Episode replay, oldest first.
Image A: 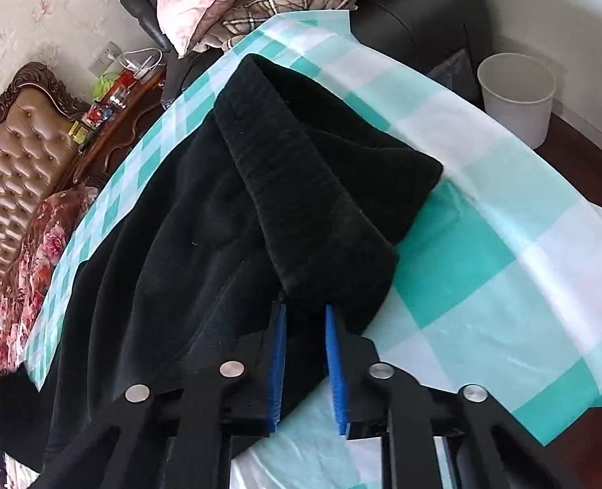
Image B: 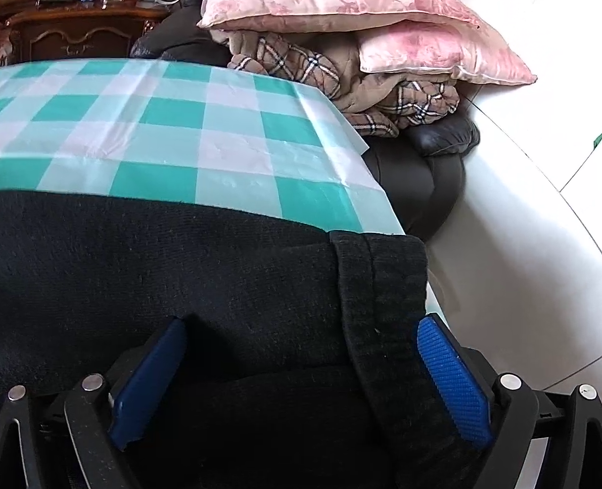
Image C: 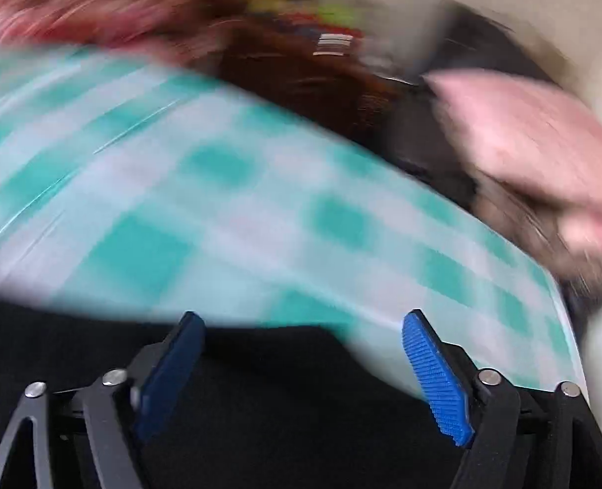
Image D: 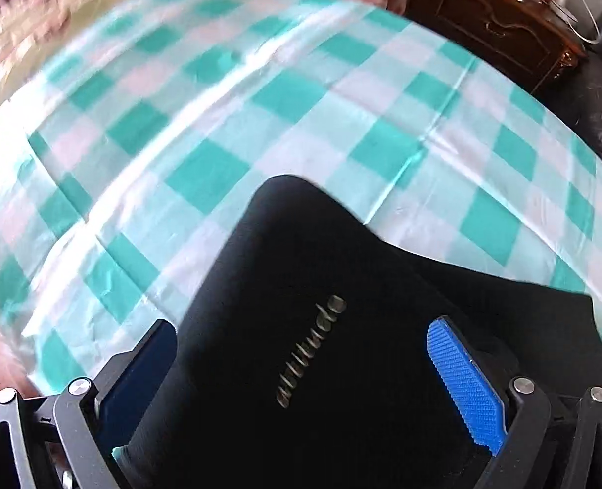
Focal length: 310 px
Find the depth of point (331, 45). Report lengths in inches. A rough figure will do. 12
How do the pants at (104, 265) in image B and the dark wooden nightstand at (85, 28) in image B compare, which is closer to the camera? pants
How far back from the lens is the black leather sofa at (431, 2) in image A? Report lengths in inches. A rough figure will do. 20
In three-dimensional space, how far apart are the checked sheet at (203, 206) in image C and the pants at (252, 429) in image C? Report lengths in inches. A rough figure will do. 6
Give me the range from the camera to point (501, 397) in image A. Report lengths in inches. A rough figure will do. 4
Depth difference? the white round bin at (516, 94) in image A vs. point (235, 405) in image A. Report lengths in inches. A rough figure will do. 23
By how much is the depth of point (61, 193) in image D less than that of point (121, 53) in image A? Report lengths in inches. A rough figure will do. 32
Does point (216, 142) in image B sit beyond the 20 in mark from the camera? nope
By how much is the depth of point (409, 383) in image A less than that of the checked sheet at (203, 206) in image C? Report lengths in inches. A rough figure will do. 6
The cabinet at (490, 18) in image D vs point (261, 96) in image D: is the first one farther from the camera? yep
